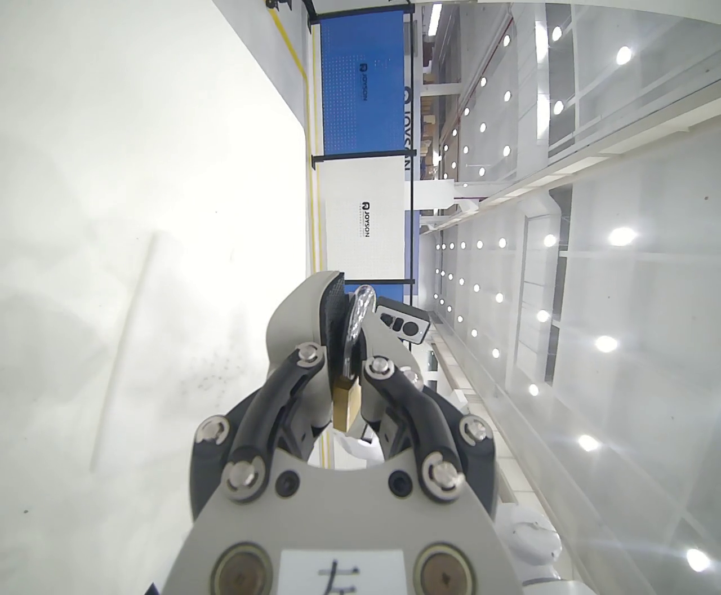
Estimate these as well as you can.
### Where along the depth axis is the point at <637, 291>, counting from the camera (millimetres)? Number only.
2955

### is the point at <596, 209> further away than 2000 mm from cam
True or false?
true

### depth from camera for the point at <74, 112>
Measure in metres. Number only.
0.156

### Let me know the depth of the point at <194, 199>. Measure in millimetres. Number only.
280

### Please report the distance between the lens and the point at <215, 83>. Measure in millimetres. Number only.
296

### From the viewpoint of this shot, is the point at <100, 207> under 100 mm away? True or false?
false

